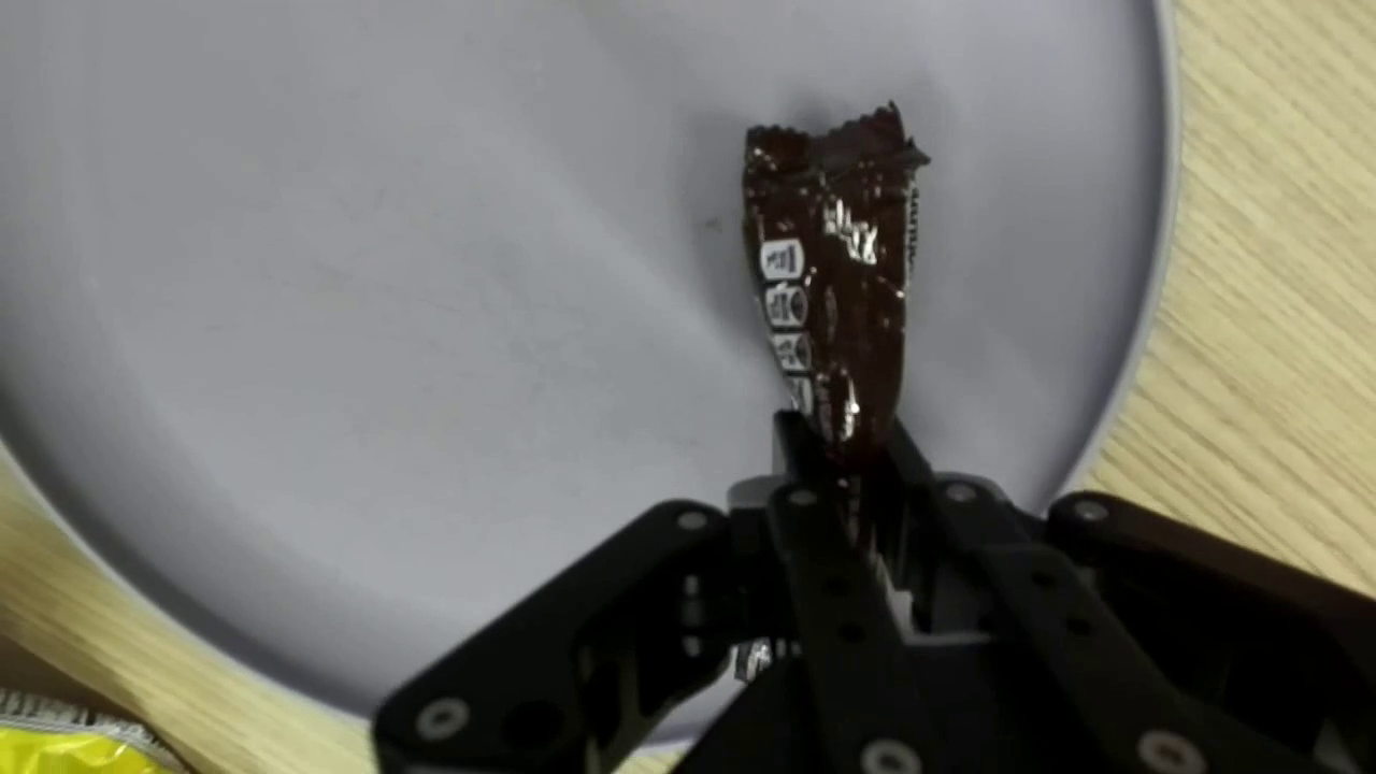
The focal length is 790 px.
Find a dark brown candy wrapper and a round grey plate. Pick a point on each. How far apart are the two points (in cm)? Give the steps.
Dark brown candy wrapper: at (829, 184), depth ≈ 13.1 cm
Round grey plate: at (384, 353), depth ≈ 18.9 cm
Offset in the image plane ≈ 10.0 cm
Depth offset = 18.9 - 13.1 = 5.8 cm
Total distance = √(offset in the image plane² + depth offset²) = √(10.0² + 5.8²) = 11.6 cm
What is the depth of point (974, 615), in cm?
10.5
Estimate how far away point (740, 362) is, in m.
0.183
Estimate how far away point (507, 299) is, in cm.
18.4
